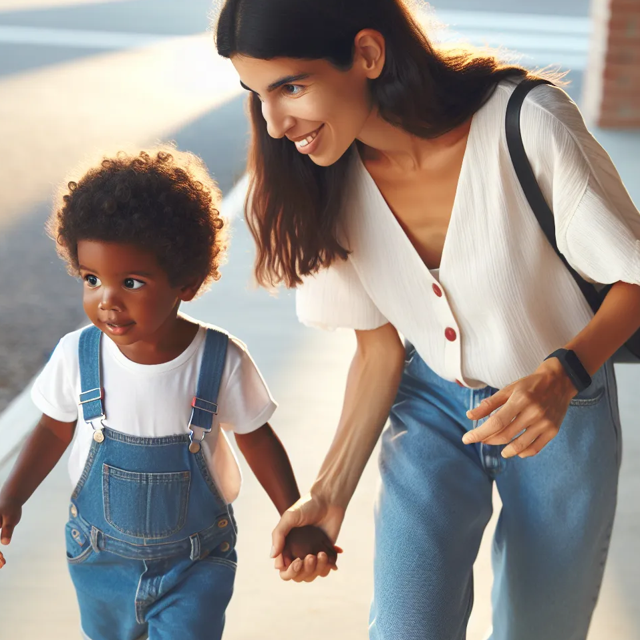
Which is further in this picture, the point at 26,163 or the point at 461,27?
the point at 461,27

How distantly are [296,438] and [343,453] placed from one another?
1.38 m

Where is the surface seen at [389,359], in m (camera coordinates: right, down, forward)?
(0.12, 0.07, 1.75)

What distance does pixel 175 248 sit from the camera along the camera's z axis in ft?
4.66

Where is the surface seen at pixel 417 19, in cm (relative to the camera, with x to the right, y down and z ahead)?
(15, -46, 150)

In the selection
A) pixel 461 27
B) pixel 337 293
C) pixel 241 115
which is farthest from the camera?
pixel 461 27

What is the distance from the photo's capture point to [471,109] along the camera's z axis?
152 cm

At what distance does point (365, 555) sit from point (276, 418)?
0.75 metres

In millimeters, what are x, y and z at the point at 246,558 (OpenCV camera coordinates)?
(-190, 619, 2513)

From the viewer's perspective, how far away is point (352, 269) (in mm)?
1740

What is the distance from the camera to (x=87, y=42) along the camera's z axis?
10.5m

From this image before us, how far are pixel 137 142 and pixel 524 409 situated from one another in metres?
5.61

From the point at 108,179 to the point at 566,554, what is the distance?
95 cm

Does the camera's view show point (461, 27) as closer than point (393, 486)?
No

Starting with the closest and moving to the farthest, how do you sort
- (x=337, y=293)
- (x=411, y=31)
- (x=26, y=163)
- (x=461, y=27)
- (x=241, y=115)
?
1. (x=411, y=31)
2. (x=337, y=293)
3. (x=26, y=163)
4. (x=241, y=115)
5. (x=461, y=27)

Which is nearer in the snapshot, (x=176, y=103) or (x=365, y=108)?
(x=365, y=108)

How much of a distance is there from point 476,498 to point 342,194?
558 millimetres

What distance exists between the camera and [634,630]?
2.26 m

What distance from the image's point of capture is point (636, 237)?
1.43 metres

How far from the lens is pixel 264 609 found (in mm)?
2335

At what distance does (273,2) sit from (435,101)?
0.30 meters

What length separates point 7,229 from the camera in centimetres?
521

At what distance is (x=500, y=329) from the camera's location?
1.58 meters
